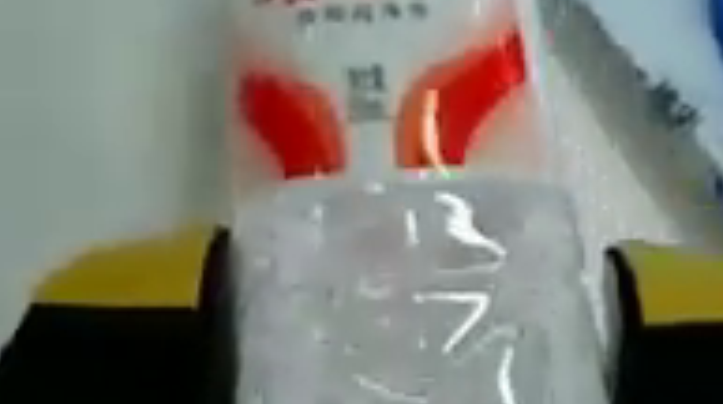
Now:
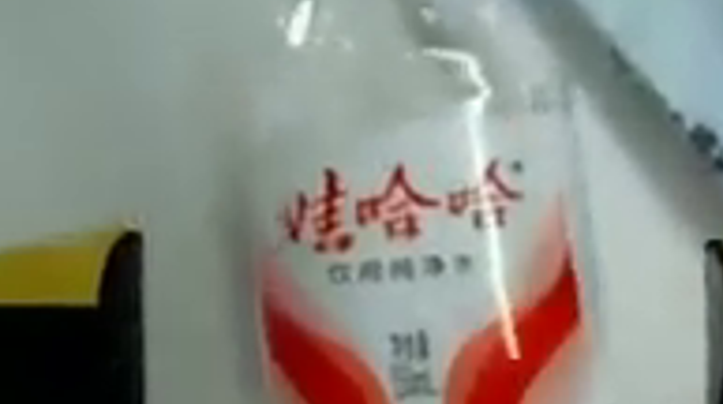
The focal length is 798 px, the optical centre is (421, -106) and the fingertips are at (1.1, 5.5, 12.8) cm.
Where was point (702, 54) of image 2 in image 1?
[666, 23]
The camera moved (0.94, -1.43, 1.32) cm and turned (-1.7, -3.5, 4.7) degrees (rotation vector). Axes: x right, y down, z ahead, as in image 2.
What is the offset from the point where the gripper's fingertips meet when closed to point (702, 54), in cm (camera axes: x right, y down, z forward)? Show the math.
Match in image 1: (666, 23)
Lens distortion: significant, but it mostly cancels in the depth
With the camera's turn undone = (666, 23) rotated by (1.7, 3.5, -4.7) degrees = (728, -22)
Parallax in y = -22 - 54 = -76 px
Pixels from centre = -22 - (-106) = 84 px
Depth = (focal length × move down - pixels from centre × move ahead) / parallax = (798 × (-1.43) - 84 × 1.32) / (-76) = (-1141.14 - 110.88) / (-76) = -1252.02 / (-76) = 16.5 cm
Right of the camera ≈ 6.1 cm
Down from the camera ≈ 3.5 cm
Offset = (right, down, depth) - fingertips = (6.1, 3.5, 16.5) - (1.1, 5.5, 12.8) = (5.0, -2.0, 3.7) cm
Between the fingers? no
